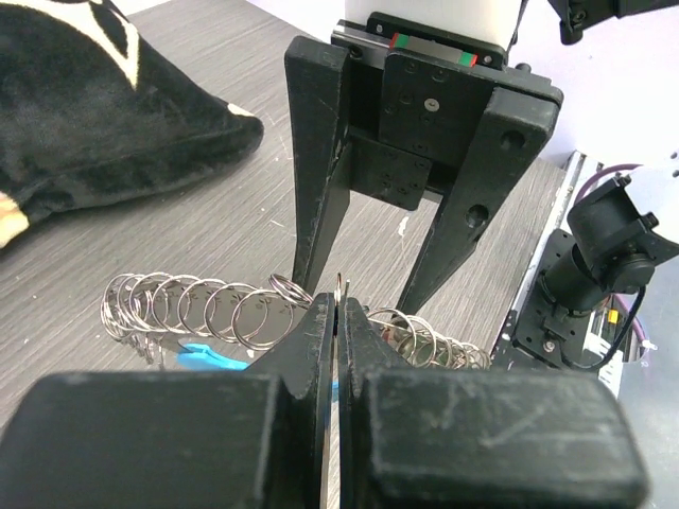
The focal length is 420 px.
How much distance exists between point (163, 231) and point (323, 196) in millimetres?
311

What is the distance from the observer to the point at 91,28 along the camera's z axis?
33.6 cm

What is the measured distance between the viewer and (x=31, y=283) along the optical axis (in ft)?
1.218

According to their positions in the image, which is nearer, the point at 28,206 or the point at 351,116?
the point at 351,116

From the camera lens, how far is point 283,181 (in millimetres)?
507

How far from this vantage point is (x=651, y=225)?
0.344 meters

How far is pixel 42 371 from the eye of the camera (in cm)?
33.1

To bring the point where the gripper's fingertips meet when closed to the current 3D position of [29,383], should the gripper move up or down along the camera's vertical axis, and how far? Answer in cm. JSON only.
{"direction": "down", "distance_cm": 8.4}

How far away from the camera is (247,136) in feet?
1.567

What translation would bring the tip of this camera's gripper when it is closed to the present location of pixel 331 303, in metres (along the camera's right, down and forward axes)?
(0.000, -0.002, -0.017)

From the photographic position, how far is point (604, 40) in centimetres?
56.2

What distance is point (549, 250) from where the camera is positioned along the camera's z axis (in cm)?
51.1

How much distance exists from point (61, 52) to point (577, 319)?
550 mm

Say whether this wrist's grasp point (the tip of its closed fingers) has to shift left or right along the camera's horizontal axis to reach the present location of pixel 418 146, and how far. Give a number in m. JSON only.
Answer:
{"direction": "right", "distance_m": 0.035}

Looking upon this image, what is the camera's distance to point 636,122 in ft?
1.995

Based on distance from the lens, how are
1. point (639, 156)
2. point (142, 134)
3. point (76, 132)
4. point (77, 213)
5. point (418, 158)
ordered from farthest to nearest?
point (639, 156)
point (77, 213)
point (142, 134)
point (76, 132)
point (418, 158)

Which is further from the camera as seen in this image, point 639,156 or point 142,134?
point 639,156

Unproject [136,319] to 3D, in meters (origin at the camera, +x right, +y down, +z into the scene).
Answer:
(-0.079, 0.025, 0.161)

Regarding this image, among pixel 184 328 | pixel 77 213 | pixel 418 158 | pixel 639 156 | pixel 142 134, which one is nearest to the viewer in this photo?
pixel 184 328

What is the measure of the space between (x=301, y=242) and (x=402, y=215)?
1.126 feet

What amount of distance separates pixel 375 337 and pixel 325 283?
0.333 meters

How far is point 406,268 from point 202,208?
0.775ft

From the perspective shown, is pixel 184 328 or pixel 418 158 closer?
pixel 184 328

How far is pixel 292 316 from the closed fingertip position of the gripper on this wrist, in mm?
16

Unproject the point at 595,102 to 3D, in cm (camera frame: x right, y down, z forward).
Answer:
(38.4, -23.1, 61.8)

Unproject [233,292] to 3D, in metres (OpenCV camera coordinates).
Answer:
(-0.038, 0.013, 0.148)

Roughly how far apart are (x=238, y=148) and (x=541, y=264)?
15.02 inches
